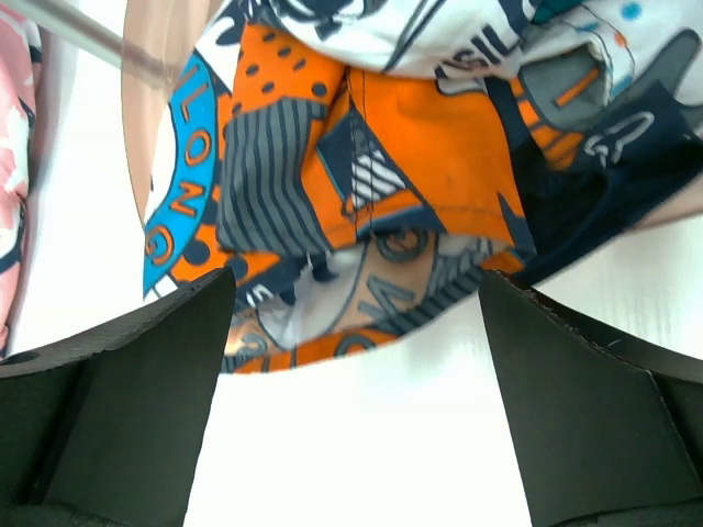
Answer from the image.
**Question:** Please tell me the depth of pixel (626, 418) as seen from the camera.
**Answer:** 0.07 meters

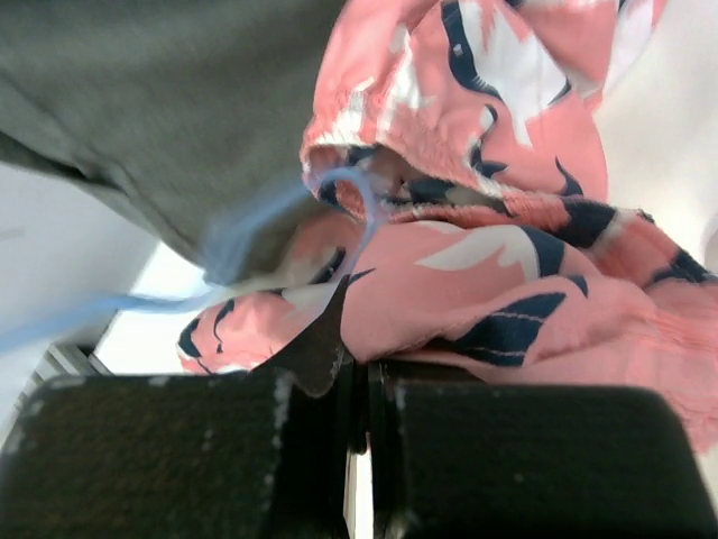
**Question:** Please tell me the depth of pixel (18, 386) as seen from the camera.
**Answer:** 0.50 meters

